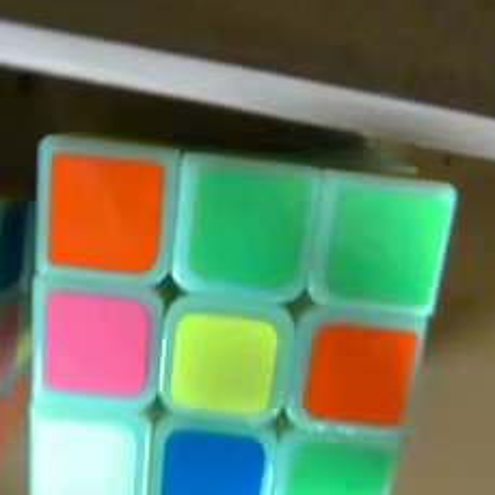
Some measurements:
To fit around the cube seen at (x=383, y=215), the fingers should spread 0.7 in.
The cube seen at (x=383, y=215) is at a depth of 3.8 in.
